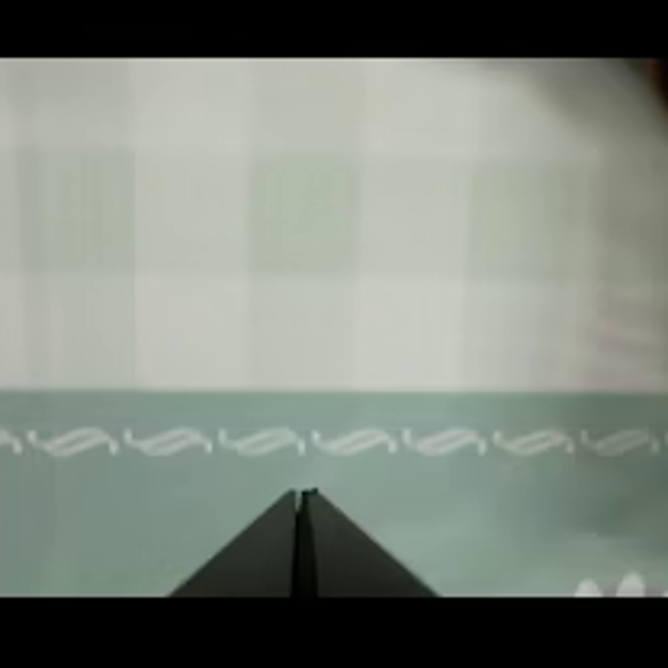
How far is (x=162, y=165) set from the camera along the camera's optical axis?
263 millimetres

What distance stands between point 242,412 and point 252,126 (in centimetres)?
10.5

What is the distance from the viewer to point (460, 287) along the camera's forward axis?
282 millimetres

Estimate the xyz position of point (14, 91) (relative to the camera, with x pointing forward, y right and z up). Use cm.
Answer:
(25.3, -11.0, 8.3)

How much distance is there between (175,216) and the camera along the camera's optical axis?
10.49 inches

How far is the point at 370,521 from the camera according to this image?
29.1cm

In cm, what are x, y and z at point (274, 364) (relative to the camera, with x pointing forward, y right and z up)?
(27.9, -2.3, -1.2)

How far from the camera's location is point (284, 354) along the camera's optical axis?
0.913ft

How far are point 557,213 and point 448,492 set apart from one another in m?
0.115

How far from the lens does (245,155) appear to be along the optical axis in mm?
265

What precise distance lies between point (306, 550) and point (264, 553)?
2.6 cm

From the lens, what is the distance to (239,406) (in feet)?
0.912

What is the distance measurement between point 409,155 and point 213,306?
0.090 m

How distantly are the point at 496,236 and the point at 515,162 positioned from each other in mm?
27

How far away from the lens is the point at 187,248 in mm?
269

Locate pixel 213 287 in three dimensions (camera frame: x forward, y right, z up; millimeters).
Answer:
(272, -45, 17)

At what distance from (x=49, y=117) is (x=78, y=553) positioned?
6.46 inches

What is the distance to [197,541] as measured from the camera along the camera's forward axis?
0.287 meters
